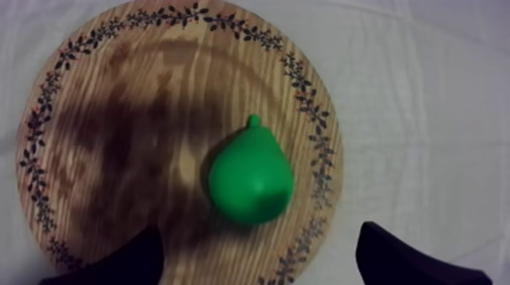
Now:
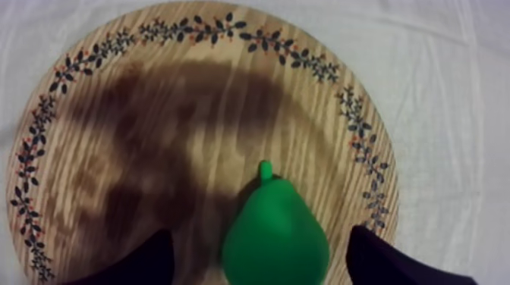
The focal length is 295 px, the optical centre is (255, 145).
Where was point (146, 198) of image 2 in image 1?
[134, 147]
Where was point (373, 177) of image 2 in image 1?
[316, 123]
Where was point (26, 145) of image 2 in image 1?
[34, 114]
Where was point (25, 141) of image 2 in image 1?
[34, 110]
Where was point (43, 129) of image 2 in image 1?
[50, 99]
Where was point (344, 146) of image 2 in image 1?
[289, 99]
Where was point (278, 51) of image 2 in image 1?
[233, 29]
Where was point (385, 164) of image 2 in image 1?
[326, 113]
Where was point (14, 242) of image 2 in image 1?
[21, 198]
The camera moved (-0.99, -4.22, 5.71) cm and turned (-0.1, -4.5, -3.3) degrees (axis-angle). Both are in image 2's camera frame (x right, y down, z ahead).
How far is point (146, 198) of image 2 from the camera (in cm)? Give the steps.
Same point in image 1: (134, 147)
Lens distortion: too large to triangulate
Depth by eye ≈ 20.1 cm
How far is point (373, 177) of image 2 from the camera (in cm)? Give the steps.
Same point in image 1: (316, 123)
Lens distortion: too large to triangulate
Depth by eye ≈ 21.6 cm
